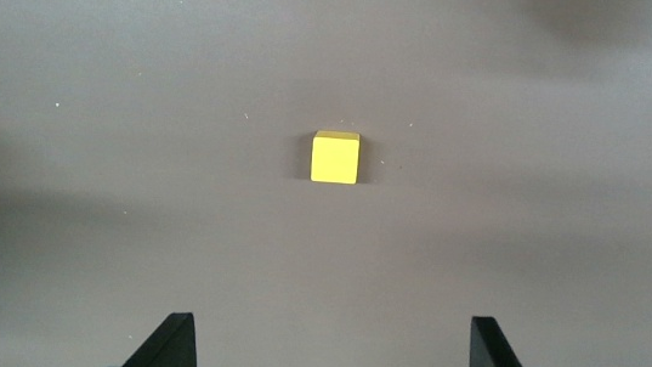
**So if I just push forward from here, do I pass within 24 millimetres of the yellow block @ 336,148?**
no

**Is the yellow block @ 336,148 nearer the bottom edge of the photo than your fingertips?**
no

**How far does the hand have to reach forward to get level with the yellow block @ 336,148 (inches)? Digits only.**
13.8

